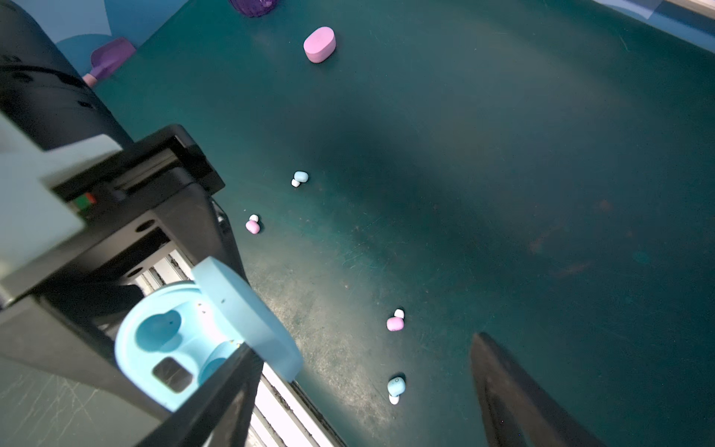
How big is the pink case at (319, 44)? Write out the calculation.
Physical size ≈ 6.2 cm
Edge pixels: (307, 57), (333, 31)
Apparent size = √((333 - 307)² + (57 - 31)²) = 37 px
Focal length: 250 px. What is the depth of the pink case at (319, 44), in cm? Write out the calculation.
Depth = focal length × physical size / apparent size = 250 × 6.2 / 37 = 41.9 cm
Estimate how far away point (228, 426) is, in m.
0.08
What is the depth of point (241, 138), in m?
0.43
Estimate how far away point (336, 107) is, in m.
0.43
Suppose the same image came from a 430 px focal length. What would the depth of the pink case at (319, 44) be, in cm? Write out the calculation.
Depth = focal length × physical size / apparent size = 430 × 6.2 / 37 = 72.1 cm
